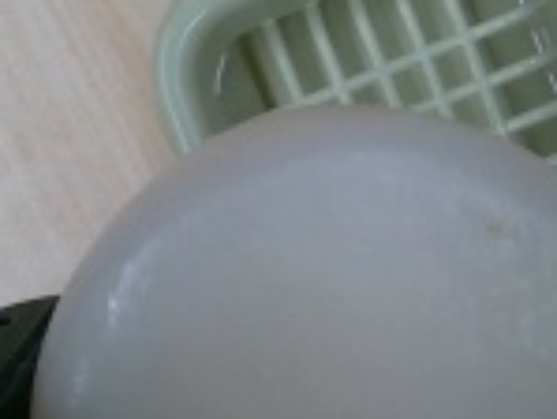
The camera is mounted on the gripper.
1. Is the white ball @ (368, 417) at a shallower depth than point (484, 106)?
yes
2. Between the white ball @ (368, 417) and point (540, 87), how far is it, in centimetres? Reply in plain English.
The estimated distance from the white ball @ (368, 417) to point (540, 87) is 10.0cm.
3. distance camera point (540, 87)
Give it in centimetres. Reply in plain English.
The z-distance from the camera to point (540, 87) is 15.3cm.
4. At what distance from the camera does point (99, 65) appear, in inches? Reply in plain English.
From the lens, point (99, 65) is about 7.0in away.
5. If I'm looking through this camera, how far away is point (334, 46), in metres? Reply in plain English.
Point (334, 46) sits 0.157m from the camera.
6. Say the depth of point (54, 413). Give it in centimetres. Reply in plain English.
The camera is separated from point (54, 413) by 7.5cm.
